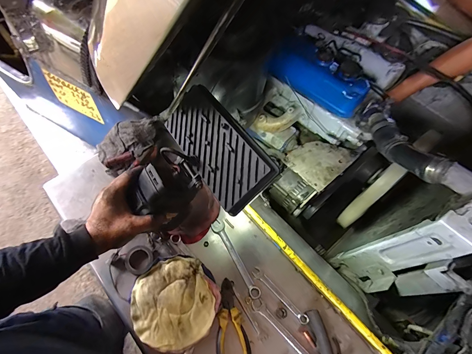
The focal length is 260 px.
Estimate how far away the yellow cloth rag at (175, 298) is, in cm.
48.3
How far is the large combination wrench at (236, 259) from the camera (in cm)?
53.0
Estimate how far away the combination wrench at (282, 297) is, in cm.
49.8
